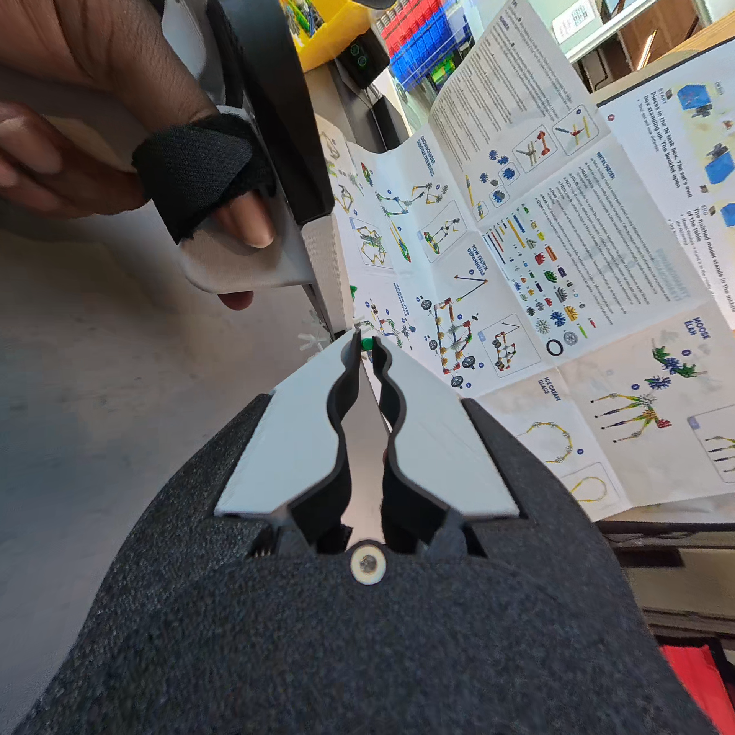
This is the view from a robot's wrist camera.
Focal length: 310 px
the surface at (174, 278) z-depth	166 mm.
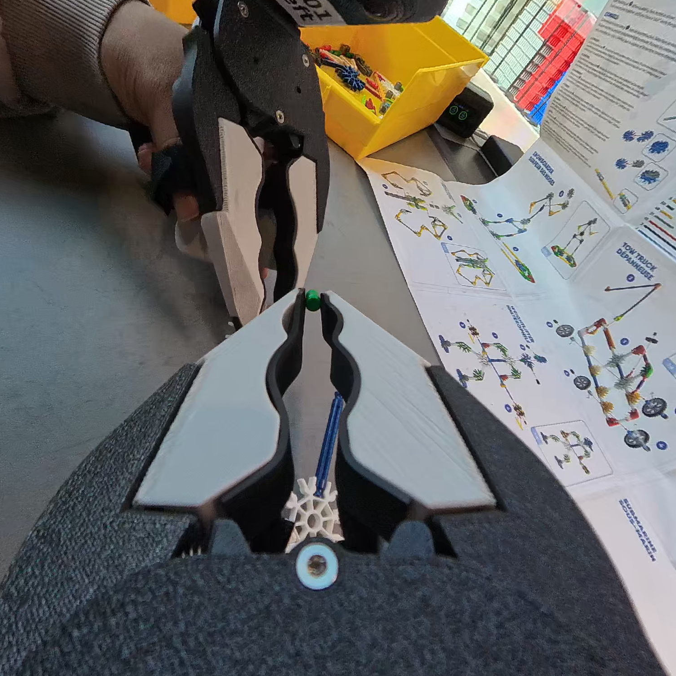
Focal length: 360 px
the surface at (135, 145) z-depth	216 mm.
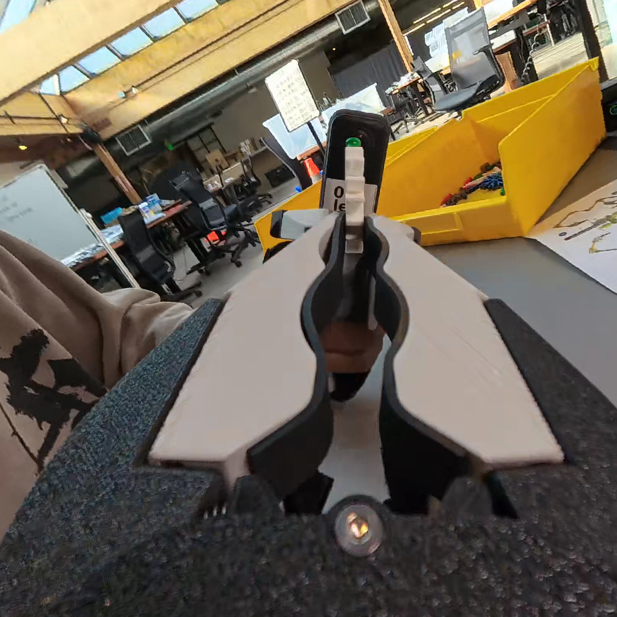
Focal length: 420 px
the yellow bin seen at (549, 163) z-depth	404 mm.
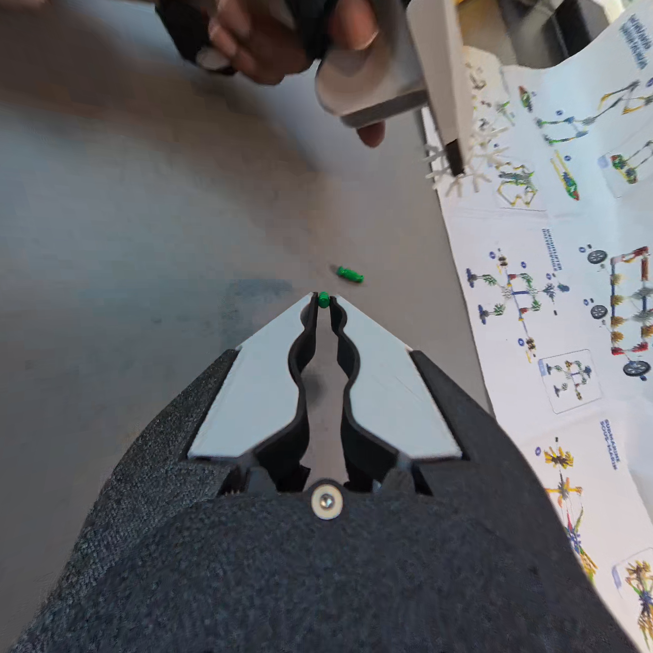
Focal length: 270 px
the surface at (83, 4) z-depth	158 mm.
